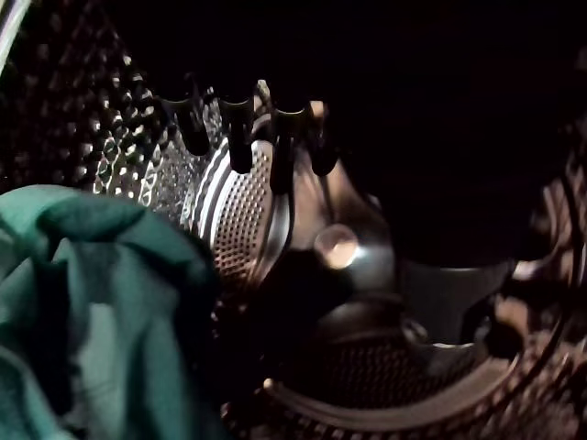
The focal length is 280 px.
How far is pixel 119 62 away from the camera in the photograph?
10.09 inches

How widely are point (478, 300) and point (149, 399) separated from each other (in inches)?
5.30

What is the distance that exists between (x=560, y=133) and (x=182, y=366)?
0.15 m

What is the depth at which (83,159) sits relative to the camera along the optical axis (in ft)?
0.89

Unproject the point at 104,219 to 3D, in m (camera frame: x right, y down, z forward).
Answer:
(-0.093, -0.005, 0.132)

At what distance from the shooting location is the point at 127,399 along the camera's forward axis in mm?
108

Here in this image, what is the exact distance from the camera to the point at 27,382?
0.10 m

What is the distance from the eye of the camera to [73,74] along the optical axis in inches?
8.83

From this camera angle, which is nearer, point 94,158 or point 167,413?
point 167,413

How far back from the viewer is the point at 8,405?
8.8 cm

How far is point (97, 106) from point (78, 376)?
0.826 feet

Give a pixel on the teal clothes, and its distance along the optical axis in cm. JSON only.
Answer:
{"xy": [86, 292], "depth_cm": 11.5}

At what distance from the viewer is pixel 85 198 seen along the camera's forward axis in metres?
0.13

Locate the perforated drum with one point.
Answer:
(235, 214)

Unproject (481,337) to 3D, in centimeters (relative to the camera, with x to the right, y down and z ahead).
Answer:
(11.6, 6.9, 17.7)

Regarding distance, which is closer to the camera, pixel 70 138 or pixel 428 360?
pixel 428 360

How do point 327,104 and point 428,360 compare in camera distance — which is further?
point 428,360

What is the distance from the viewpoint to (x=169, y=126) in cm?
36.7
